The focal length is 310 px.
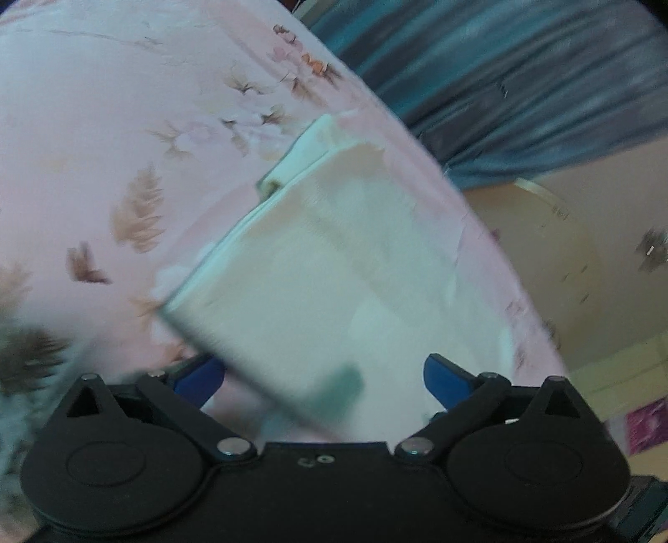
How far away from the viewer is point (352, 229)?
239mm

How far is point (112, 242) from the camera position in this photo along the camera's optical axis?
4.42 inches

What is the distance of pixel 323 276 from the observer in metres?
0.197

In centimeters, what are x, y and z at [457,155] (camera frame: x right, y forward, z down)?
(66.8, 139.4, -65.4)

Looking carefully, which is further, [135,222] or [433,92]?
[433,92]

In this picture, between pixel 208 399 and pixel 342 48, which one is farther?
pixel 342 48

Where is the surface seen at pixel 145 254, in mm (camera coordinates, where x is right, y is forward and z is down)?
(-82, 123, -13)

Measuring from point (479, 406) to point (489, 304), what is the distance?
16.29 inches

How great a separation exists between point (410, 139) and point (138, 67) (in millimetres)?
407

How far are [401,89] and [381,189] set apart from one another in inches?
51.15

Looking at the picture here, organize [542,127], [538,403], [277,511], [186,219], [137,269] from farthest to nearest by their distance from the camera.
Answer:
1. [542,127]
2. [186,219]
3. [137,269]
4. [538,403]
5. [277,511]

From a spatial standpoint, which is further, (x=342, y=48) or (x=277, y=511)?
(x=342, y=48)

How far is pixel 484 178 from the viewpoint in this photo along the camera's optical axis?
137.7 centimetres

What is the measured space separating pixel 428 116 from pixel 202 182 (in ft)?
4.799

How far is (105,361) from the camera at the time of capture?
0.094m

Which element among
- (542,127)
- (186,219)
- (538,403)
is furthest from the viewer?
(542,127)

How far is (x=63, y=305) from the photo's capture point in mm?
88

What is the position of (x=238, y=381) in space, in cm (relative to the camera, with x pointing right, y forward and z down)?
(-4.0, 13.1, 4.5)

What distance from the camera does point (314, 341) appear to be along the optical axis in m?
0.171

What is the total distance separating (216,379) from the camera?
0.119 metres

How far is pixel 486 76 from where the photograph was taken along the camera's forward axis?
1041 mm

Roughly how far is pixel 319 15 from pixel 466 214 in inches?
52.82

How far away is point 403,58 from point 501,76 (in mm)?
467
